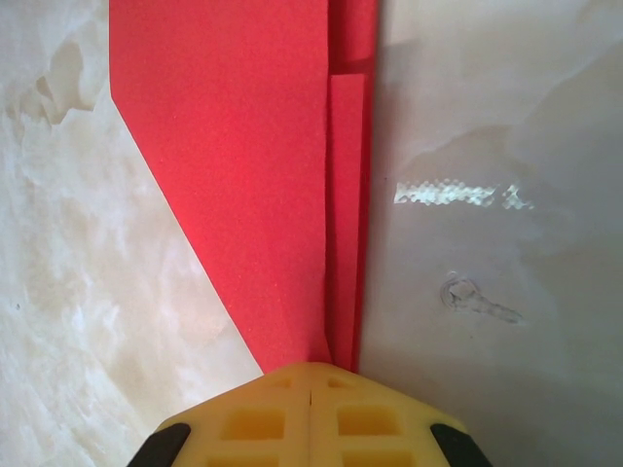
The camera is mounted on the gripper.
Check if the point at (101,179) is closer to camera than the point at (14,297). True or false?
true
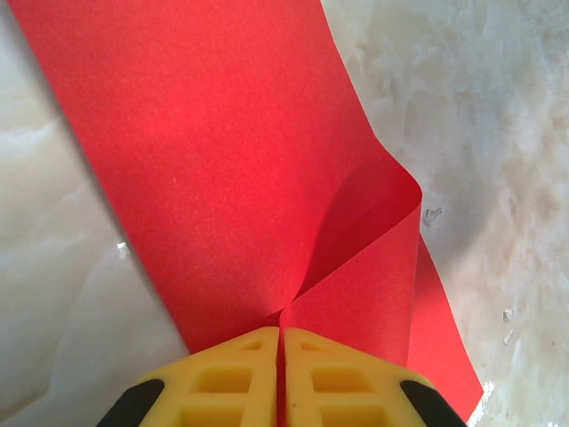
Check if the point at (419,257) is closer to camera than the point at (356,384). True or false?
false
